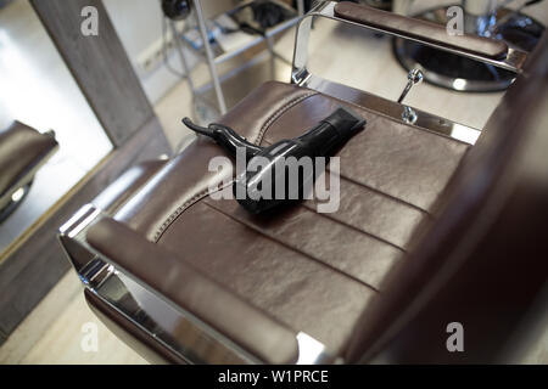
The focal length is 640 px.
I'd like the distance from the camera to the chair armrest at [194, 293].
Measured from the camera, the chair armrest at [194, 293] is 74.3 cm away.
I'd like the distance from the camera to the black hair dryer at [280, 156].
Measured from the camera, the black hair dryer at [280, 156] is 94.2 cm away.
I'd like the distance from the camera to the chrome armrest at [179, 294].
Measured from the camera, the chrome armrest at [179, 294] is 74.5 cm away.
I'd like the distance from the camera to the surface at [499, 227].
Measured from the camera, the surface at [499, 227] is 59.2 cm away.
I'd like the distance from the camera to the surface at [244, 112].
Measured from the camera, the surface at [244, 112] is 108.3 cm away.
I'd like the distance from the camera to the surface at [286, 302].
Measured from the camera, the surface at [286, 302] is 86.2 cm away.
